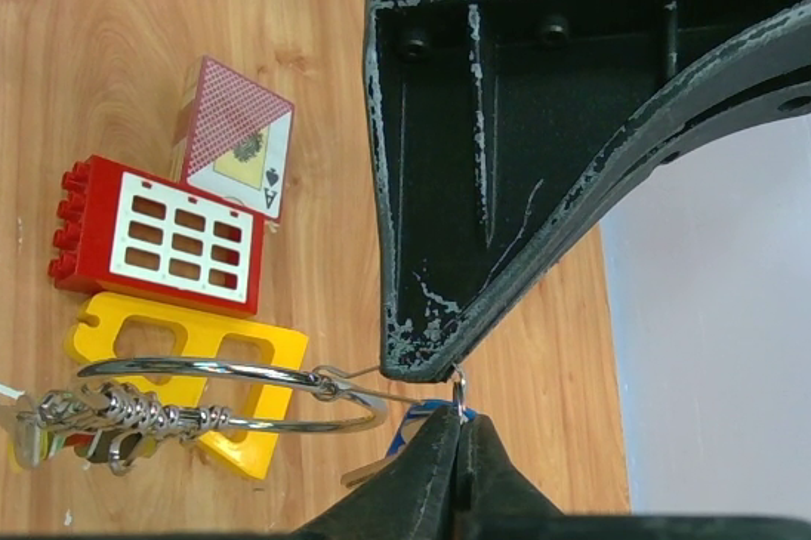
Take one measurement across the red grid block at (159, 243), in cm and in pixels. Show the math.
True size ~ 6.4 cm
Endpoints: (151, 298), (168, 182)
Apparent size = sqrt((168 - 151)**2 + (298 - 182)**2) = 117 px
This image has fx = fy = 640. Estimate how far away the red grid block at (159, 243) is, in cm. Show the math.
Distance = focal length * true size / apparent size = 640 * 6.4 / 117 = 35.0 cm
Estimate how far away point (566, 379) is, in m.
0.667
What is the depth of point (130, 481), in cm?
33.6
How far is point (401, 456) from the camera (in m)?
0.112
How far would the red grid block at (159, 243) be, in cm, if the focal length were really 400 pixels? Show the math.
Distance = focal length * true size / apparent size = 400 * 6.4 / 117 = 21.9 cm
